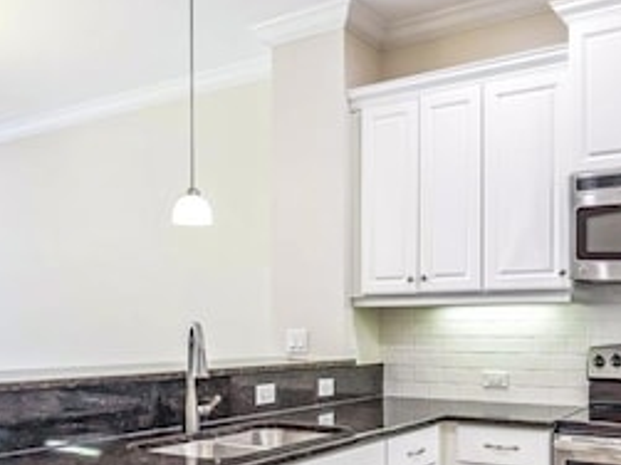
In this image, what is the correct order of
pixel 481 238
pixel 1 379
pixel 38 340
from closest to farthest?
pixel 1 379 < pixel 481 238 < pixel 38 340

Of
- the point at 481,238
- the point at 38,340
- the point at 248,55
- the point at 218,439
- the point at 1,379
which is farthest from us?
the point at 38,340

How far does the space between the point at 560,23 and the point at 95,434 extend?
2.72 m

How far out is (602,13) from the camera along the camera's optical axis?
120 inches

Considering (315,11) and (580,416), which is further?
(315,11)

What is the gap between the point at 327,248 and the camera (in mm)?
3644

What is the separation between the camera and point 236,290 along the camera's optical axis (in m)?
4.43

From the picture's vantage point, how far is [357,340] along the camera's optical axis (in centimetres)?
364

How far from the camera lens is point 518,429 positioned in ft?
9.45

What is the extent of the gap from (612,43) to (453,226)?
0.95 m

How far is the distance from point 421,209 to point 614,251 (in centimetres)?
88

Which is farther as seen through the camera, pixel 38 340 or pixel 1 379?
pixel 38 340

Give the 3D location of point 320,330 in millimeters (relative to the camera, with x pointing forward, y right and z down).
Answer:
(3639, 45, 493)

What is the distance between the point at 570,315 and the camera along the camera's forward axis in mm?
3360

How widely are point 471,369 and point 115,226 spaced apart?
265cm

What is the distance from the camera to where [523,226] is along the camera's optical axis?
3.21m

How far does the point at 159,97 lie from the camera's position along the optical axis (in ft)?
16.1

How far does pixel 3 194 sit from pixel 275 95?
114 inches

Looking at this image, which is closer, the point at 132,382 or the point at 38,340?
the point at 132,382

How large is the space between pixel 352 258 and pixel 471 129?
31.6 inches

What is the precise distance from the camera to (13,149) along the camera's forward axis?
18.9 feet

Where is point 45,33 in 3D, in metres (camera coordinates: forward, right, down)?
(4.06, -1.40, -1.03)

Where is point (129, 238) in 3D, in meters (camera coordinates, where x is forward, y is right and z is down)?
(4.94, -1.20, 0.06)
